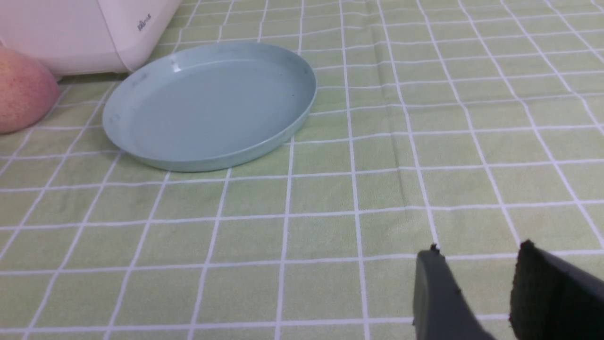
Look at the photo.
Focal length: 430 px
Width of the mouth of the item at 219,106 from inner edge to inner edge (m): 0.178 m
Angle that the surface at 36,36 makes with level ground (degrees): 86 degrees
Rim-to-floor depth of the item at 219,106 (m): 0.016 m
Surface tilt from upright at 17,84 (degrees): 18 degrees
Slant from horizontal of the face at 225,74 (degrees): 1 degree
